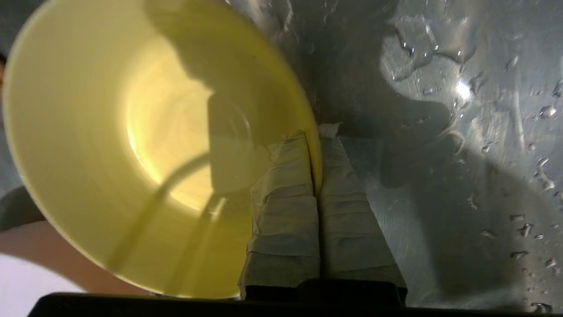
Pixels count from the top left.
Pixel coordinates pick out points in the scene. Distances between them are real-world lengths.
the point at (458, 146) / the point at (299, 51) distance:
9 centimetres
range to the point at (458, 146):
14 centimetres
the point at (307, 62) camera depth:
14 centimetres
